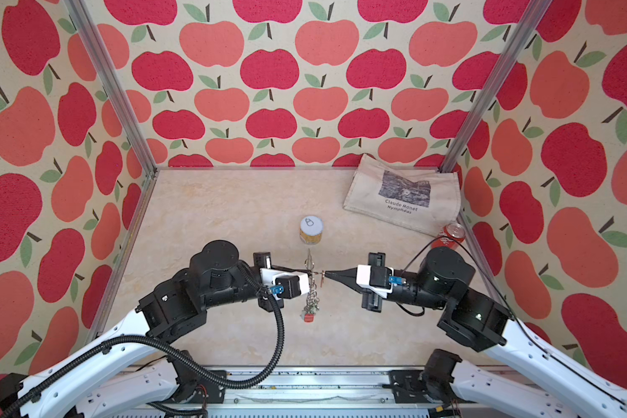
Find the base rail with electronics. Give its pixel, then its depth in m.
(224, 402), 0.743 m
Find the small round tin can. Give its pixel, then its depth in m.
(311, 227), 0.995 m
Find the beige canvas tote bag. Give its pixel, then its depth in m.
(425, 200), 1.019 m
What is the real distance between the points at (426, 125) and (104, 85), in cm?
110.4
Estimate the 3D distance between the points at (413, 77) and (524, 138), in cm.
36.1
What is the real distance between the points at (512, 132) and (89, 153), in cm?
123.2
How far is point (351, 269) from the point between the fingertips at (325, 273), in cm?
4.9
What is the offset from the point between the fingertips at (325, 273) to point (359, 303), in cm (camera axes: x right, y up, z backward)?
6.1, -5.5, 0.4
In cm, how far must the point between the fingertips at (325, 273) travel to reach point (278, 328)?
17.2
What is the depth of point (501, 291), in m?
0.948
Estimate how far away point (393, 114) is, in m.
1.107
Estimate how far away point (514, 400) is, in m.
0.543
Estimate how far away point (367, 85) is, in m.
1.026
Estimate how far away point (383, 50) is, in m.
0.935
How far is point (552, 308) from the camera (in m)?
0.767
